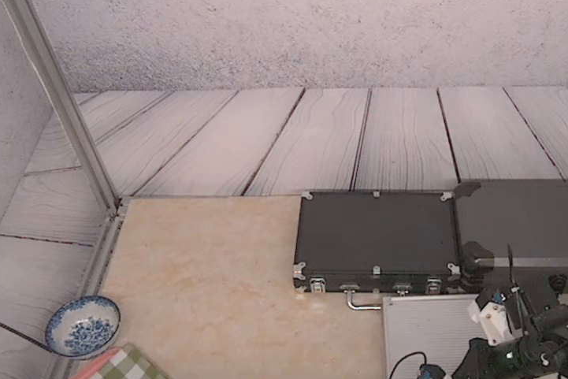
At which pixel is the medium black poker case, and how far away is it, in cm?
(364, 246), 107.8 cm
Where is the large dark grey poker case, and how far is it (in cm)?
(535, 230), 109.3 cm
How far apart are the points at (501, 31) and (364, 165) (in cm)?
37.0
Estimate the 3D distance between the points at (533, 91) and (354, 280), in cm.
47.7
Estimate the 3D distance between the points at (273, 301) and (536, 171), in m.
0.594
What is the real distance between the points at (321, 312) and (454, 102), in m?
0.457
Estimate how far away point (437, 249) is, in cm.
107.5
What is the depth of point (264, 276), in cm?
110.5
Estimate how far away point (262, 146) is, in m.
1.178
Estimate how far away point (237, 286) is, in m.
1.094
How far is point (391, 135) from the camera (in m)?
1.161
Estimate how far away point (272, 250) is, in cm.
115.1
